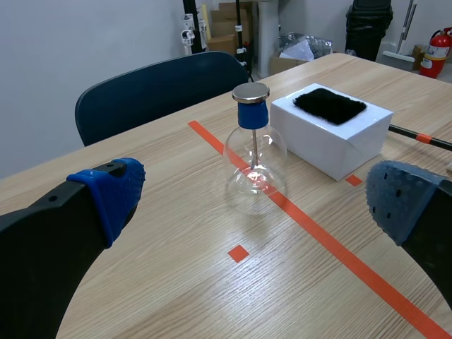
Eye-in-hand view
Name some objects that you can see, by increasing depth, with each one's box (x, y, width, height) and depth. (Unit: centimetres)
1. clear glass flask: [223, 83, 64, 113], 37.1 cm
2. white box: [270, 83, 123, 98], 40.0 cm
3. black rod: [388, 124, 64, 27], 43.5 cm
4. dark blue chair: [76, 52, 172, 94], 62.7 cm
5. red fire extinguisher: [420, 28, 32, 50], 209.4 cm
6. black trash bin: [345, 4, 48, 57], 212.1 cm
7. cardboard box: [412, 45, 13, 26], 221.3 cm
8. clear plastic bag: [279, 32, 54, 29], 223.7 cm
9. cardboard box: [270, 52, 39, 23], 231.1 cm
10. cardboard box: [208, 35, 29, 21], 235.2 cm
11. cardboard box: [210, 21, 41, 22], 240.4 cm

